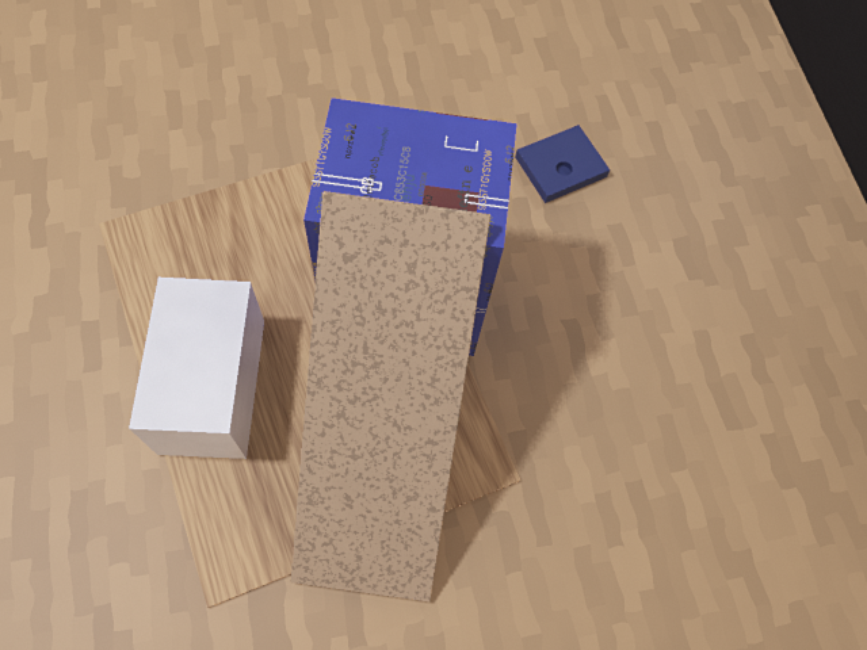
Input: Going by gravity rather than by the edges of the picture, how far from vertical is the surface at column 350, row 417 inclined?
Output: 46 deg
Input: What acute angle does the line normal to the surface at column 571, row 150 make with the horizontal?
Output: 90 deg
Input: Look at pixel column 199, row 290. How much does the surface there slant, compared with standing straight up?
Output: 90 deg
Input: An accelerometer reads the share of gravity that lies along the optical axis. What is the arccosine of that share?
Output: 24 deg
